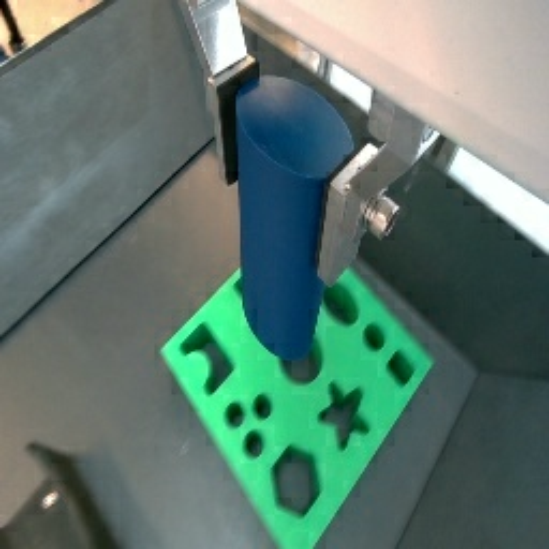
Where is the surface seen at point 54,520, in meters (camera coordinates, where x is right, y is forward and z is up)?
(-0.239, 0.371, -0.207)

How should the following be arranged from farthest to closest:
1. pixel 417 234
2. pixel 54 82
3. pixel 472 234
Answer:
pixel 54 82 → pixel 417 234 → pixel 472 234

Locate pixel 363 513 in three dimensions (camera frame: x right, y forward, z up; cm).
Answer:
(10.8, 37.8, -20.4)

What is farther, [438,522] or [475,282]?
[475,282]

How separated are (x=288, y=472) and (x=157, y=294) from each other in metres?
0.255

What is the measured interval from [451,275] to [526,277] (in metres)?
0.077

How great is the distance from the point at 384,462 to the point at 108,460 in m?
0.333

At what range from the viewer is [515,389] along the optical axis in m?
0.392

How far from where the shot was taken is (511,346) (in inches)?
15.50

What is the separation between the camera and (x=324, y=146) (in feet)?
0.425

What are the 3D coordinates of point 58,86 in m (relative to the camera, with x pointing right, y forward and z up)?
(-0.301, 0.476, 0.202)

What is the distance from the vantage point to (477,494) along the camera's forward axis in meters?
0.347

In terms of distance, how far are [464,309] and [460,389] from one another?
7.8cm

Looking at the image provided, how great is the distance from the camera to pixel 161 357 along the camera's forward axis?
44.8 cm

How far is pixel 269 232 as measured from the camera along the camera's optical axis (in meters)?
0.141

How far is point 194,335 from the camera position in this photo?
41.5 centimetres

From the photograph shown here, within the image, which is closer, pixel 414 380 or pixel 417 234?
pixel 414 380

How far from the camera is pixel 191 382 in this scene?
0.385 meters

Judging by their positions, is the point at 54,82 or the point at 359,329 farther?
the point at 54,82

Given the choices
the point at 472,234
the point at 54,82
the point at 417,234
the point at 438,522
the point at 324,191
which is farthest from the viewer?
the point at 54,82

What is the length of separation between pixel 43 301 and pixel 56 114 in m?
0.202

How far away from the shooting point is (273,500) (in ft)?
1.113

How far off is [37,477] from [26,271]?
20.6cm
